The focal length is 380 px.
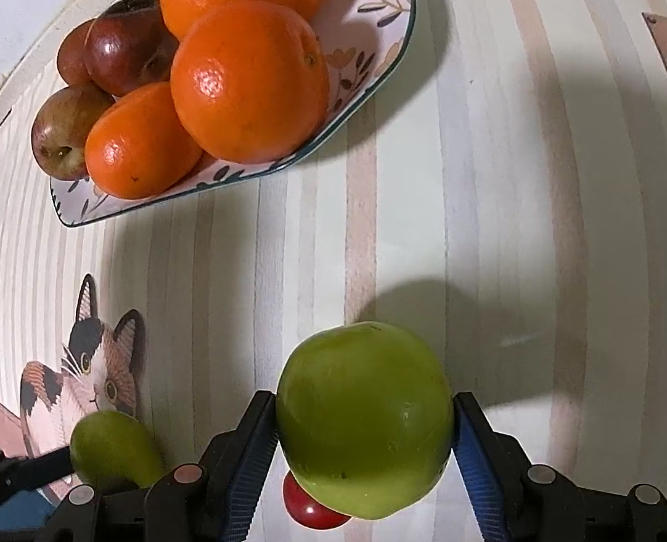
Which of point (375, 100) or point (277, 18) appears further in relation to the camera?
point (375, 100)

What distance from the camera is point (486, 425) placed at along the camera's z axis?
8.7 cm

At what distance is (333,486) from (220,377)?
4.01 inches

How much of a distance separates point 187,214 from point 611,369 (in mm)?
212

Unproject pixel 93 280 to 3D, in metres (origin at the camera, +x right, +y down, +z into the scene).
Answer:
(-0.171, 0.003, 0.233)

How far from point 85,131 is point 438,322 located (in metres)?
0.22

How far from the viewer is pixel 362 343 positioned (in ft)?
0.32

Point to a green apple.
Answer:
(364, 417)

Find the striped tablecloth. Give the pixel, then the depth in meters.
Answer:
(550, 228), 0.124 meters

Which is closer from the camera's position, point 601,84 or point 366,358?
point 366,358

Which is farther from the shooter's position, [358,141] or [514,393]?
[358,141]

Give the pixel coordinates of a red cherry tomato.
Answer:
(314, 507)

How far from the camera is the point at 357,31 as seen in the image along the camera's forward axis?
15.5cm

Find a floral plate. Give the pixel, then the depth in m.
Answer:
[365, 28], 0.152 m

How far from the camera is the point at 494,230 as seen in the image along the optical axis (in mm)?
133

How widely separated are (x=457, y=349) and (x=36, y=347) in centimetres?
36.3

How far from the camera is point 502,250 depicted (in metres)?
0.13

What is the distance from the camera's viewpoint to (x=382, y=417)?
0.09 m

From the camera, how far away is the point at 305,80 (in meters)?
0.12

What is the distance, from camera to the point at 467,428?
0.292 feet

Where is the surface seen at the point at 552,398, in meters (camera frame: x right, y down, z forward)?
(0.080, 0.046, 0.117)
